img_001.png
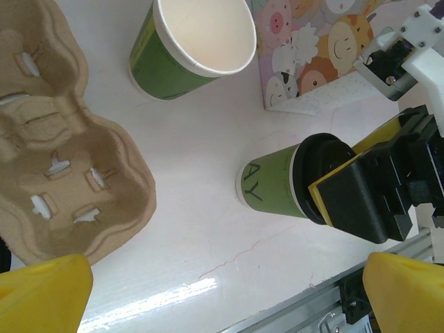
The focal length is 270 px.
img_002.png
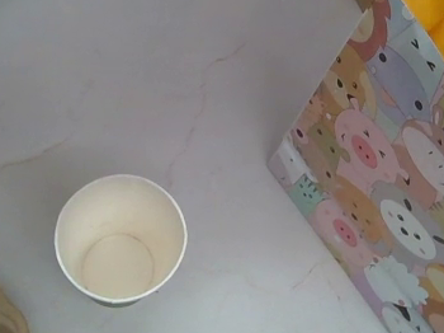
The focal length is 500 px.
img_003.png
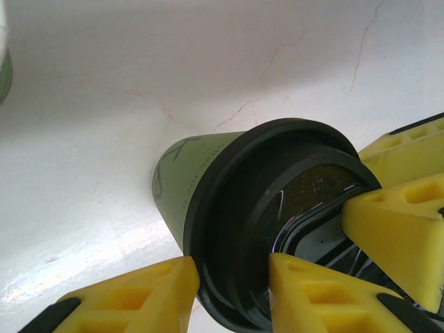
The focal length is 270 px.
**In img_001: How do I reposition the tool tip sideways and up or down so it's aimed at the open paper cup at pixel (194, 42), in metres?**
left: 0.03 and up: 0.07

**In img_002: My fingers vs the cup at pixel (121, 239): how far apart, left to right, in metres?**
left: 0.10

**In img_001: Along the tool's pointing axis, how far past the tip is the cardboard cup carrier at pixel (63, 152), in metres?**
0.13

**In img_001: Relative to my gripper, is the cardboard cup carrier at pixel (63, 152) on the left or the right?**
left

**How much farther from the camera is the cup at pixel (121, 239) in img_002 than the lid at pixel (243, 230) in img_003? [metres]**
0.35

